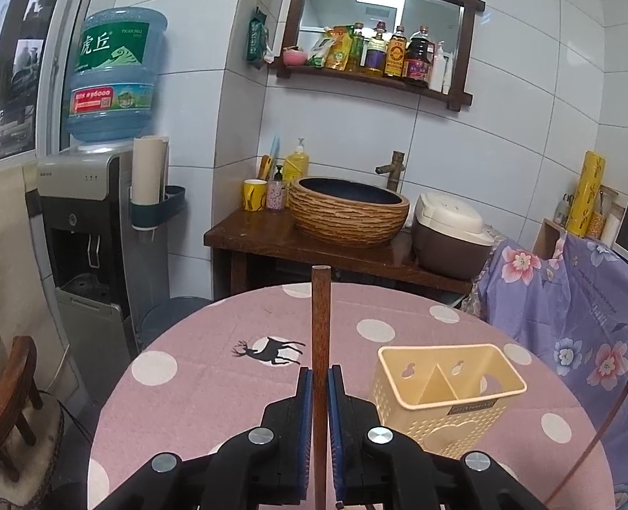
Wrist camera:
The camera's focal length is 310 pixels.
| which nearer the surface at column 515, row 365 or the surface at column 272, row 234 | the surface at column 515, row 365 |
| depth order the surface at column 471, row 231 vs the surface at column 261, row 438 - farther | the surface at column 471, row 231 |
| the surface at column 515, row 365 to the surface at column 261, row 438 dist | 60.6 cm |
| sensor-to-surface at column 360, row 270 distance | 85.2 cm |
| the surface at column 344, row 339 depth | 51.2 cm |
